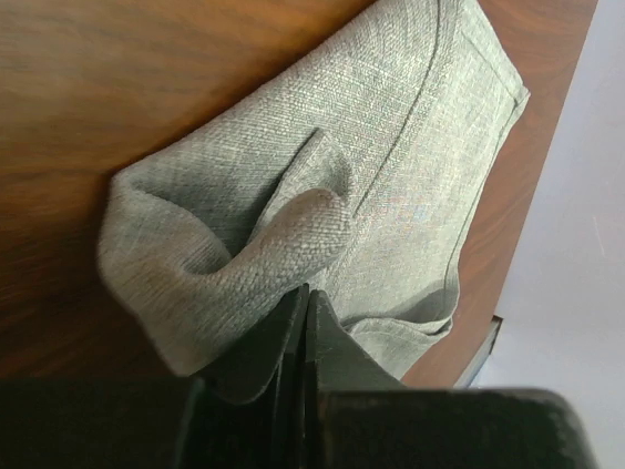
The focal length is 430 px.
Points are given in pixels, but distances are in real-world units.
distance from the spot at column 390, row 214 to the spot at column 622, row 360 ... 63.1 centimeters
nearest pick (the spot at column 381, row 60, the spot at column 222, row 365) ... the spot at column 222, row 365
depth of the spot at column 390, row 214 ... 20.2 centimeters
